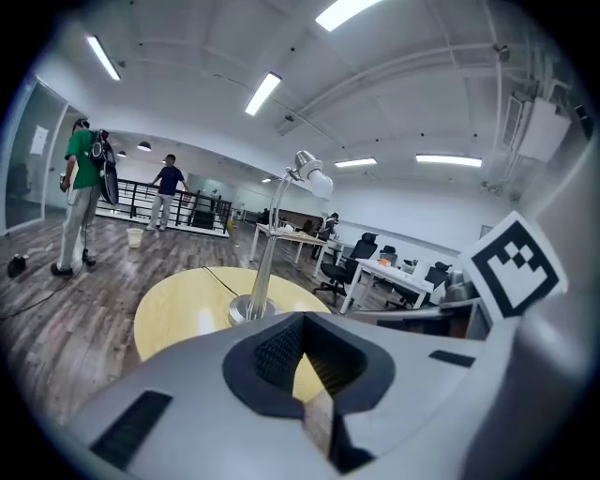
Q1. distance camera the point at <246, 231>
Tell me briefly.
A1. 17.8 ft, roughly.

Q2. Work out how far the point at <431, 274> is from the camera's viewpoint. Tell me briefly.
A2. The depth is 6.1 ft.

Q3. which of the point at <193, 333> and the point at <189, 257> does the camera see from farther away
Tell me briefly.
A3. Looks like the point at <189, 257>.

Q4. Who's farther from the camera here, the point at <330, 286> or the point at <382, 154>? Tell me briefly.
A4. The point at <382, 154> is the more distant one.

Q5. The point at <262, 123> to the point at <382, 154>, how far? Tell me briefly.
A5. About 11.0 ft.

